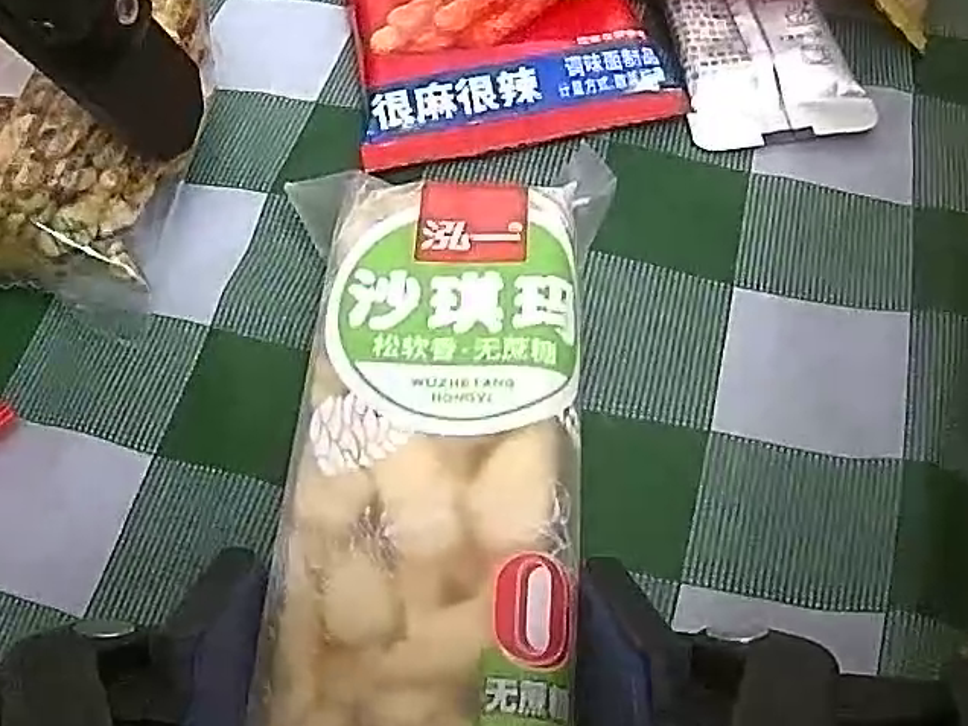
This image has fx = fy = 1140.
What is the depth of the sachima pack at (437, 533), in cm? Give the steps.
Physical size ≈ 3.6 cm
Opposite edges: (278, 529), (575, 537)
Size in the image = √((575 - 278)² + (537 - 529)²) = 297 px
Distance = focal length × physical size / size in the image = 1140 × 3.6 / 297 = 13.8 cm
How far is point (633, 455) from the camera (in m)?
0.199
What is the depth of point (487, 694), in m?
0.122
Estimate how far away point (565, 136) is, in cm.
23.1
